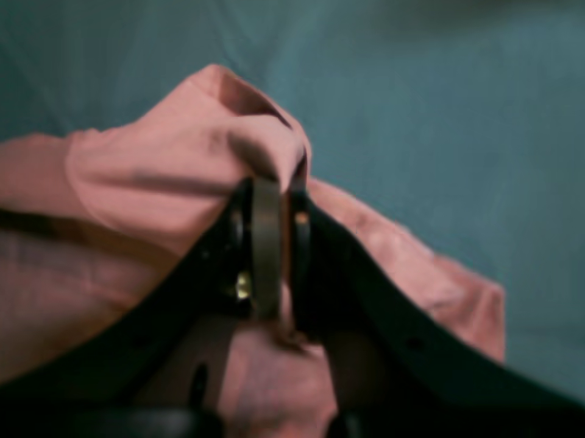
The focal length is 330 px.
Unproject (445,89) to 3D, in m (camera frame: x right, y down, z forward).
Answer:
(0.085, -0.073, 0.191)

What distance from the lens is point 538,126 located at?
0.594 ft

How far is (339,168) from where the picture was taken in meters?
0.198

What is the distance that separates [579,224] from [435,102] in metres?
0.096

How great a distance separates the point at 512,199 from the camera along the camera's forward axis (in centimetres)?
18.1

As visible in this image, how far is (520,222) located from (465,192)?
0.031 metres

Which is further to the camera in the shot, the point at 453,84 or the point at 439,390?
the point at 453,84

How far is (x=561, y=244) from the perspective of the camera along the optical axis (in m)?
0.176

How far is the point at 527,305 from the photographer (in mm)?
177

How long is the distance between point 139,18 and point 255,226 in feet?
0.758

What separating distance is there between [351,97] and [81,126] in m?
0.194

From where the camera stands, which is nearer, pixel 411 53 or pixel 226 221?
pixel 226 221

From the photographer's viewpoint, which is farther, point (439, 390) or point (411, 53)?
point (411, 53)

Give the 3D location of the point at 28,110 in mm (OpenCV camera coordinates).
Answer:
(-207, -85, 251)

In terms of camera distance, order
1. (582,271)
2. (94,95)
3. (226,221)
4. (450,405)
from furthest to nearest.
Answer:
(94,95) → (582,271) → (226,221) → (450,405)

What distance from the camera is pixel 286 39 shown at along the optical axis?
0.700ft

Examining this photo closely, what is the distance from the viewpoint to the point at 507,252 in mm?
180

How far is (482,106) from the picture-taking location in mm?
187

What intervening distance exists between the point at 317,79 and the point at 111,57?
0.156m

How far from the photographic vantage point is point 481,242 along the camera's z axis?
0.183m

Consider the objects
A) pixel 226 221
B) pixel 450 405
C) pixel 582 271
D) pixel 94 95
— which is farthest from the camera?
pixel 94 95

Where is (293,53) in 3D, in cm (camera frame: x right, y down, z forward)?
(0.0, -10.4, 21.1)
